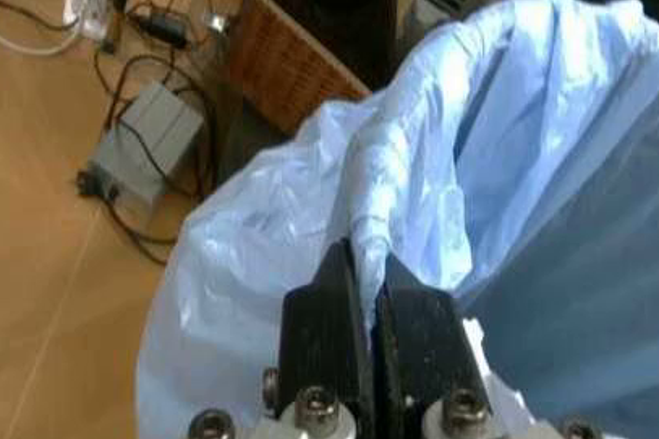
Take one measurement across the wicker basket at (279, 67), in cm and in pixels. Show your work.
True size ≈ 17.5 cm
Edge pixels: (248, 99), (311, 36)
Apparent size = √((311 − 248)² + (99 − 36)²) = 89 px
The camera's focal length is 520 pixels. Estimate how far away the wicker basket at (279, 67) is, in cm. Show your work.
Distance from the camera = focal length × true size ÷ apparent size = 520 × 17.5 ÷ 89 = 102.2 cm
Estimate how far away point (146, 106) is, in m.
1.100
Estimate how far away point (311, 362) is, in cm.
9.4
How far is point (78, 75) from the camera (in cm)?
111.6
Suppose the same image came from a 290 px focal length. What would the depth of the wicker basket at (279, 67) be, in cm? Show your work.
Distance from the camera = focal length × true size ÷ apparent size = 290 × 17.5 ÷ 89 = 57.0 cm
